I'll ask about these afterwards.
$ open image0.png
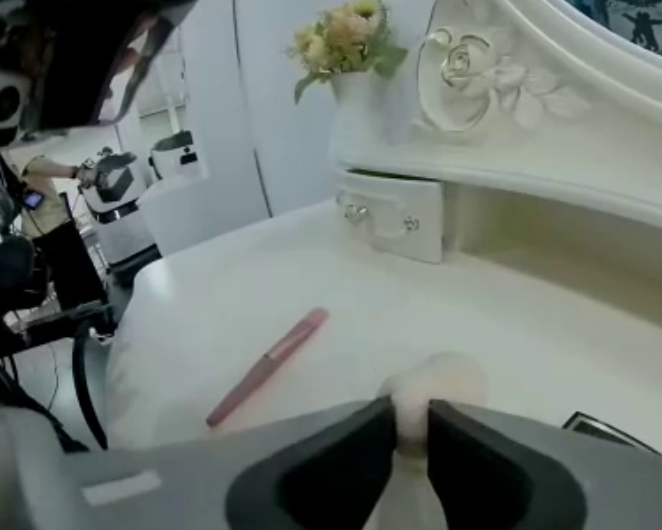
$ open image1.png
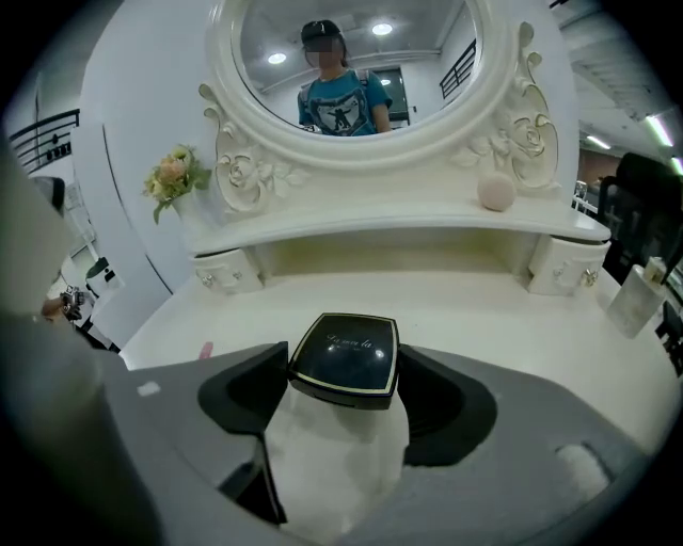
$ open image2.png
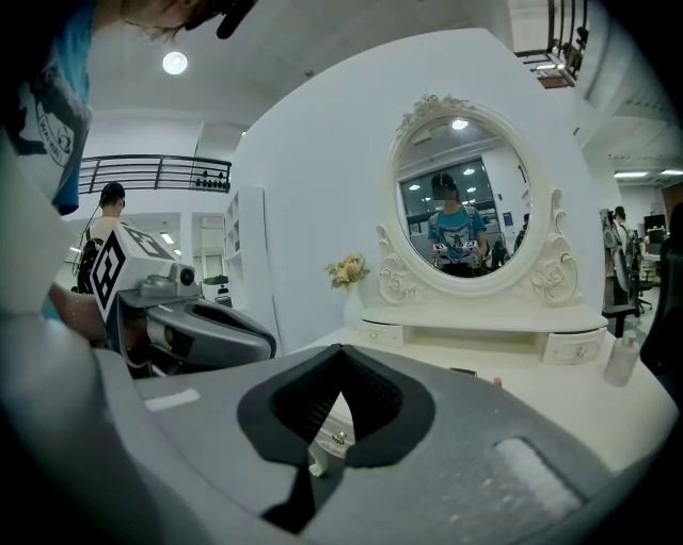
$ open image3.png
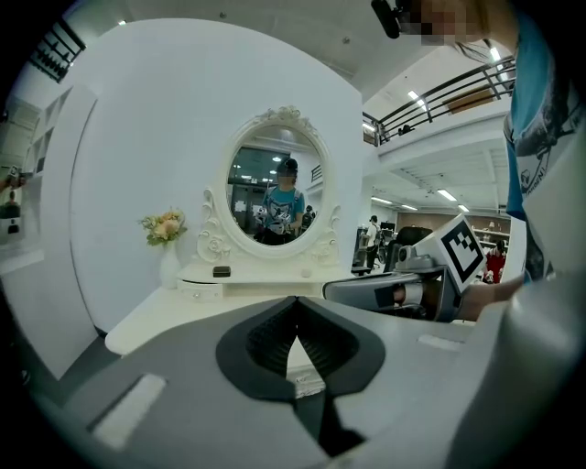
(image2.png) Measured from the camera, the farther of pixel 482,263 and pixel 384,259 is pixel 384,259.
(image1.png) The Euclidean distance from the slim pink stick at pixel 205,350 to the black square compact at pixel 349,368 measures 7.8 in.
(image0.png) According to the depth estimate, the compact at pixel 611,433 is 2.2 in from the camera.
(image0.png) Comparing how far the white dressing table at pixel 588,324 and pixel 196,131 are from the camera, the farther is pixel 196,131.
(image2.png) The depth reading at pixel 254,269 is 54.0 in.
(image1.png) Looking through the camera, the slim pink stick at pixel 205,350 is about 6.2 in away.
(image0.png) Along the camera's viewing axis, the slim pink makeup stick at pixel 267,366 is 6.5 in out.
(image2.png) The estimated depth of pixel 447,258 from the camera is 19.4 in.
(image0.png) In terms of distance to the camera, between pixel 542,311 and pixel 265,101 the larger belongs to pixel 265,101.
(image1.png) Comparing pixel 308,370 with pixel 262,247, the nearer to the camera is pixel 308,370.
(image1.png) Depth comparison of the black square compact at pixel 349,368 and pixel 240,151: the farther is pixel 240,151.
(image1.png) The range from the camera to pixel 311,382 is 3.3 in.
